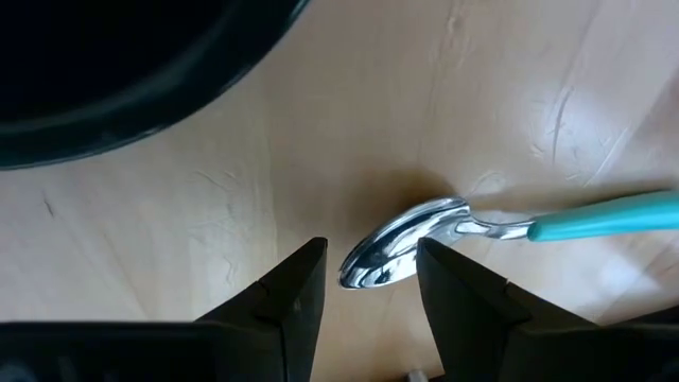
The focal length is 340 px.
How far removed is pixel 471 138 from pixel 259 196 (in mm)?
75

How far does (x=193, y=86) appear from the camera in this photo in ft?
0.257

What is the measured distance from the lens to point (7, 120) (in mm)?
73

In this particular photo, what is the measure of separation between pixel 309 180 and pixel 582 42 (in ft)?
0.319

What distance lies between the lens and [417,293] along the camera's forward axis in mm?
172

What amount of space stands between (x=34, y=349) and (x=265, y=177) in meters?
0.075

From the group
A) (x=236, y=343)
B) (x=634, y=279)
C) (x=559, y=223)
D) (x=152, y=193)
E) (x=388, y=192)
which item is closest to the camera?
(x=236, y=343)

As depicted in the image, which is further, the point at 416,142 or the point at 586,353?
the point at 416,142

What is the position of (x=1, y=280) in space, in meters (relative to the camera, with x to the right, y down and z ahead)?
(-0.106, 0.027, 0.106)

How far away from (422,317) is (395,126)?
0.123m

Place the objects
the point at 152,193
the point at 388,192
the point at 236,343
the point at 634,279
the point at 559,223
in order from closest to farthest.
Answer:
1. the point at 236,343
2. the point at 152,193
3. the point at 388,192
4. the point at 559,223
5. the point at 634,279

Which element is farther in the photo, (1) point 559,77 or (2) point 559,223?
(2) point 559,223

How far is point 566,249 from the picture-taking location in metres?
0.184

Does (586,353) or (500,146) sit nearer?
(586,353)

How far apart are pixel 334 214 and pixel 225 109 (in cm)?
5.3

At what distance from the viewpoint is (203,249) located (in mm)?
119

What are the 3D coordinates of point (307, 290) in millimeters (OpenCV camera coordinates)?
(-7, 20, 70)

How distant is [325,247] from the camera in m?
0.099

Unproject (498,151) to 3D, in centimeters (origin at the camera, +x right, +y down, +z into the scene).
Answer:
(5.7, -1.6, 12.6)

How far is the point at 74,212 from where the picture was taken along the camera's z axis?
0.099 m

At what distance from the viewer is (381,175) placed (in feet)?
0.390

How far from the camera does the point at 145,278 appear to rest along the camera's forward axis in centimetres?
12.0

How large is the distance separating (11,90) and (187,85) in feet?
0.113
